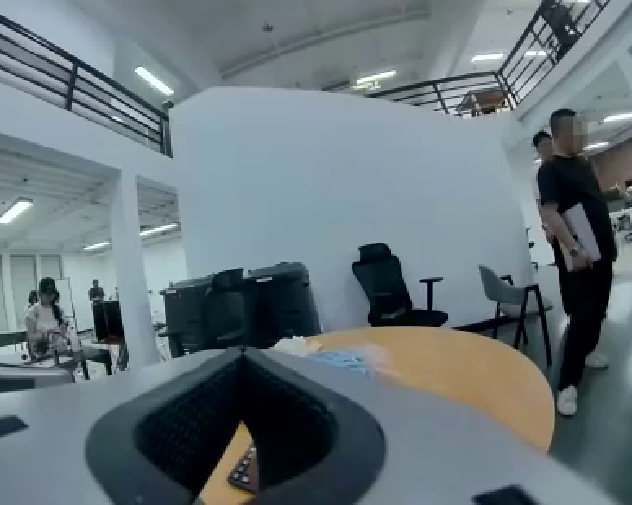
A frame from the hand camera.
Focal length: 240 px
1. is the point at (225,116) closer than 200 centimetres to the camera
No
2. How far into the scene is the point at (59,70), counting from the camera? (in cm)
Its depth is about 119 centimetres.
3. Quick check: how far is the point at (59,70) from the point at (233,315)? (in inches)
The distance is about 120 inches.
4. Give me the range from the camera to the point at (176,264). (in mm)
It's about 4655 millimetres away.
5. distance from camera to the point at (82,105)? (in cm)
The camera is 143 centimetres from the point at (82,105).
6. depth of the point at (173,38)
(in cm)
Around 300 centimetres.
